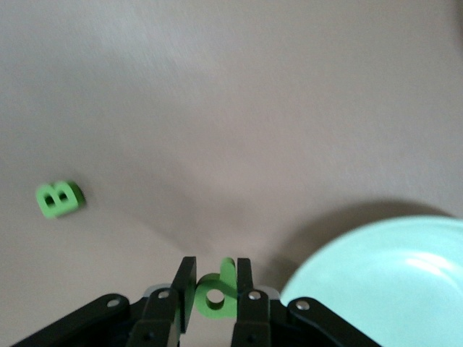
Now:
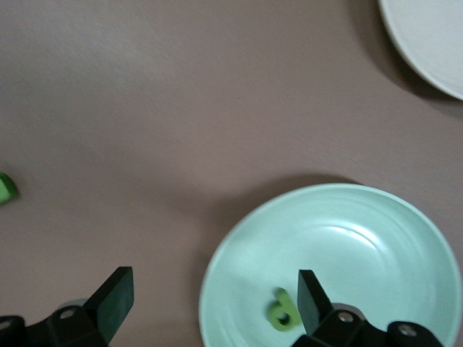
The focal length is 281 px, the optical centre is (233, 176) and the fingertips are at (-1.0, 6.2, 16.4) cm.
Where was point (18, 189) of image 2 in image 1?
[85, 198]
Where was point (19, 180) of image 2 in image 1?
[86, 189]
